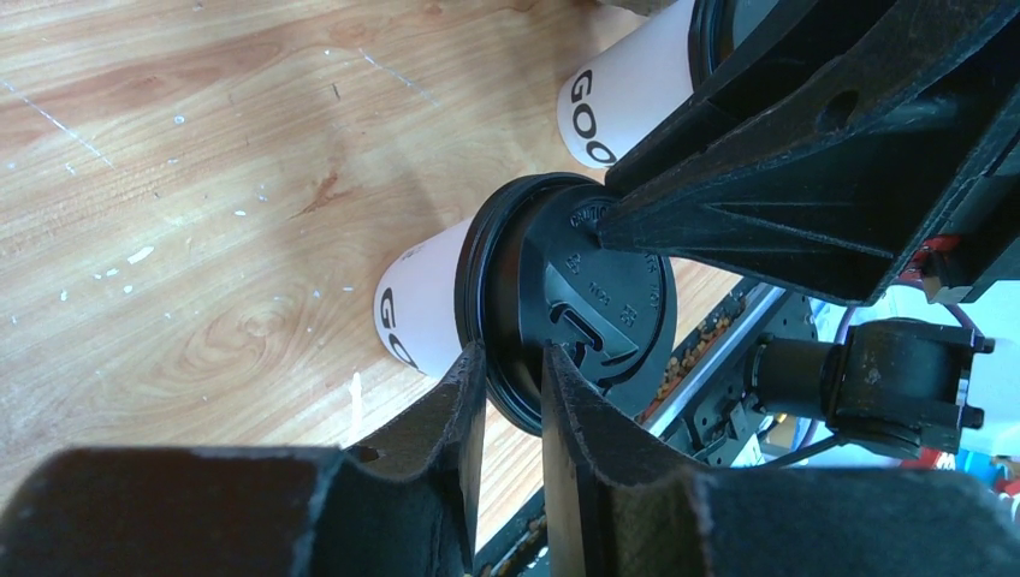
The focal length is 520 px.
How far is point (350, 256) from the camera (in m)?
0.24
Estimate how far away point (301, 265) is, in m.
0.23
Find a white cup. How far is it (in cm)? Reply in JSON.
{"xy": [624, 90], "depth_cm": 26.1}
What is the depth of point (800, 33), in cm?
12.5
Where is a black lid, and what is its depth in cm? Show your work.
Position in the image: (579, 295)
Endpoints: (510, 183), (604, 387)
Span in the image = √((604 − 510)² + (387 − 183)²) = 225 px
True span ≈ 7.2 cm
Distance from the camera = focal length × true span / span in the image = 520 × 7.2 / 225 = 16.6 cm
